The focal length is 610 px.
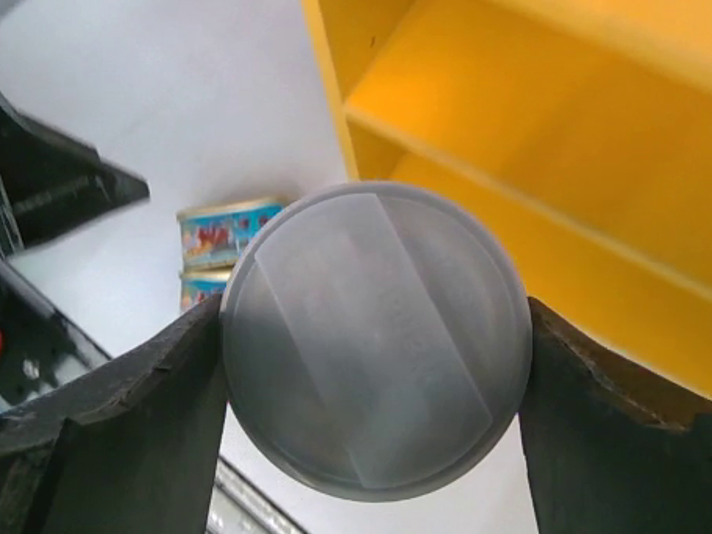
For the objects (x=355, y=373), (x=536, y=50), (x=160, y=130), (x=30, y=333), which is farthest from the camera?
(x=160, y=130)

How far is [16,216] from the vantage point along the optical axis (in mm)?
313

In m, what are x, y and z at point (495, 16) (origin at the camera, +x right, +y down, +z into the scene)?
(0.092, -0.165, 0.390)

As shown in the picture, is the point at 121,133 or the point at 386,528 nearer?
the point at 386,528

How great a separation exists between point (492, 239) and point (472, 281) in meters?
0.011

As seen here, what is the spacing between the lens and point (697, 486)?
0.204ft

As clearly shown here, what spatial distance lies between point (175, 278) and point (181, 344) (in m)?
0.476

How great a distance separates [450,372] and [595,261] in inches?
17.29

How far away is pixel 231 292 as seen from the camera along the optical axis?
131 millimetres

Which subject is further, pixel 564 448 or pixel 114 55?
pixel 114 55

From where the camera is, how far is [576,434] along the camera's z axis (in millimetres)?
98

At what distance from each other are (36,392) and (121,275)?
12.1 cm

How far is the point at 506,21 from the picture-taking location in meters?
0.388

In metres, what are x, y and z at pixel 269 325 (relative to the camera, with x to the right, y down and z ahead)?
(-0.018, 0.012, 0.127)

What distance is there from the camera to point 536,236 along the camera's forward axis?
0.531 m

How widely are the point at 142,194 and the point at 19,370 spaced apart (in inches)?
11.04

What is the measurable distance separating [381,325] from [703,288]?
274mm

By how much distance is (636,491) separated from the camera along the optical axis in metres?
0.076

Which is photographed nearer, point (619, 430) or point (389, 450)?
point (619, 430)

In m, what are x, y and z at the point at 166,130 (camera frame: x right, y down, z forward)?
(-0.190, -0.138, 0.613)

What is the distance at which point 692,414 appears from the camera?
0.079 m

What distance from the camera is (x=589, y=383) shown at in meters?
0.093

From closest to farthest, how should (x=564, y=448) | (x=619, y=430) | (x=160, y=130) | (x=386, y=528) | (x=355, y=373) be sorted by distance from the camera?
(x=619, y=430)
(x=564, y=448)
(x=355, y=373)
(x=386, y=528)
(x=160, y=130)
